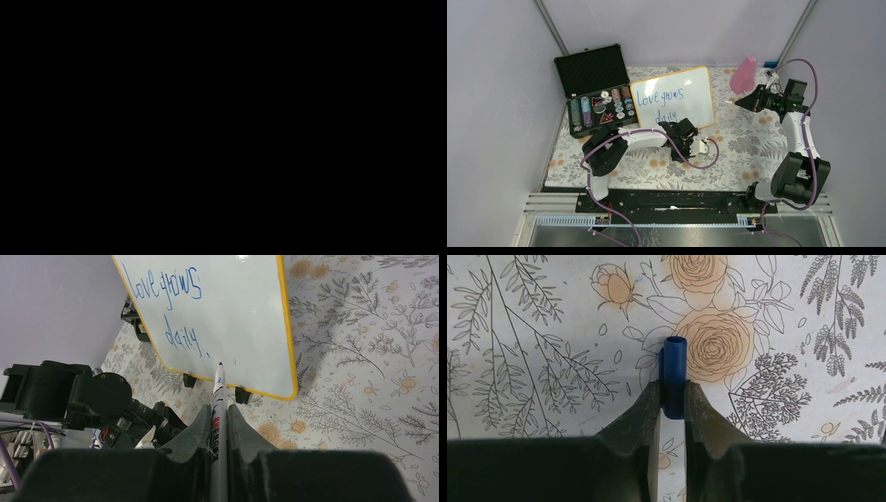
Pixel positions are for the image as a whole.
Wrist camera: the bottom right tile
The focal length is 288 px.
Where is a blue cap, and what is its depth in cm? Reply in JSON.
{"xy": [675, 356], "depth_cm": 13.5}
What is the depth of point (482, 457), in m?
0.03
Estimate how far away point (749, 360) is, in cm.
15.0
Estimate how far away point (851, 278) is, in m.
0.14
